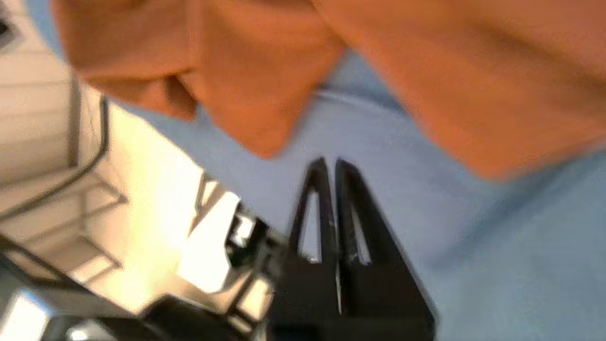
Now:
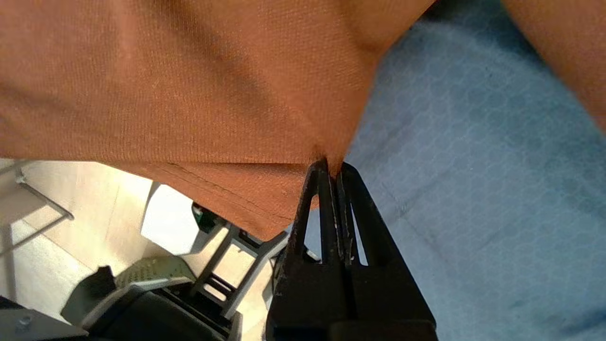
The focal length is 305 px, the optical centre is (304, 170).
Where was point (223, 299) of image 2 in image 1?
[249, 331]
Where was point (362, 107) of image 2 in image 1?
[297, 129]
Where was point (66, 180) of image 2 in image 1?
[120, 233]
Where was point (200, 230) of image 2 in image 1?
[230, 266]
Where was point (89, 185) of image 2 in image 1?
[138, 237]
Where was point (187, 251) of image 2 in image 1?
[219, 288]
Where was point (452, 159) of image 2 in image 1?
[347, 153]
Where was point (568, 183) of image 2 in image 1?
[407, 161]
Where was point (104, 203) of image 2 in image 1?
[150, 254]
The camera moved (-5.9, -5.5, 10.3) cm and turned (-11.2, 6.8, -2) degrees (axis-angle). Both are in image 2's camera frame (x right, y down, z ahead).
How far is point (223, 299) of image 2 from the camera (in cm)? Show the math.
Match in image 1: (249, 331)
Lens distortion: small
Without the rotation = (249, 331) rotated by (11.2, -6.8, 2) degrees = (212, 262)
Shift in y = 262 - 299 = -37 px
Pixels from centre = 262 - 170 = 92 px
Depth = (focal length * move down - pixels from centre * move ahead) / shift = (305 * (-5.5) - 92 * 10.3) / (-37) = (-1677.5 - 947.6) / (-37) = -2625.1 / (-37) = 70.9 cm
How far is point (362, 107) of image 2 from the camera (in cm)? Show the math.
Match in image 1: (297, 129)
Lens distortion: small
Without the rotation = (297, 129) rotated by (11.2, -6.8, 2) degrees = (262, 64)
Shift in x = 262 - 362 = -100 px
Pixels from centre = 262 - 304 = -42 px
Depth = (focal length * move right - pixels from centre * move ahead) / shift = (305 * (-5.9) - (-42) * 10.3) / (-100) = (-1799.5 - (-432.6)) / (-100) = -1366.9 / (-100) = 13.7 cm
